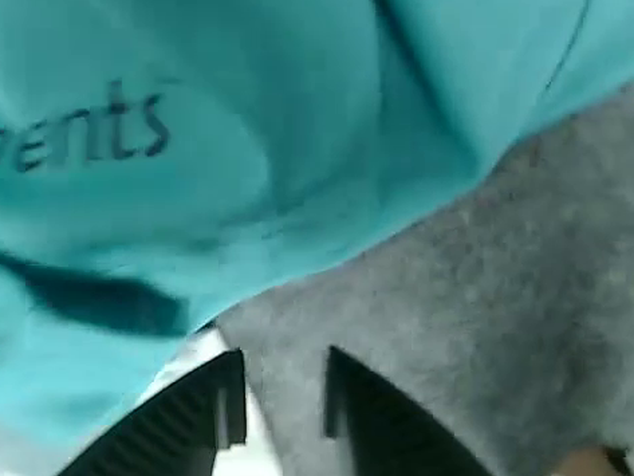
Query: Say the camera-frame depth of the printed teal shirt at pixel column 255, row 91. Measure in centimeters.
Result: 16.5 cm or so.
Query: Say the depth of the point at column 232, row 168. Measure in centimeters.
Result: 16.9 cm or so.
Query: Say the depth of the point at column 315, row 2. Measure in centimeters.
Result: 15.8 cm or so.
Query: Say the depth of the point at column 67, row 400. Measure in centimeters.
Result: 17.2 cm or so.
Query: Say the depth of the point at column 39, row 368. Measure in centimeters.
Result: 16.9 cm or so.
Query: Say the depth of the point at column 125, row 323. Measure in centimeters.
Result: 17.2 cm or so.
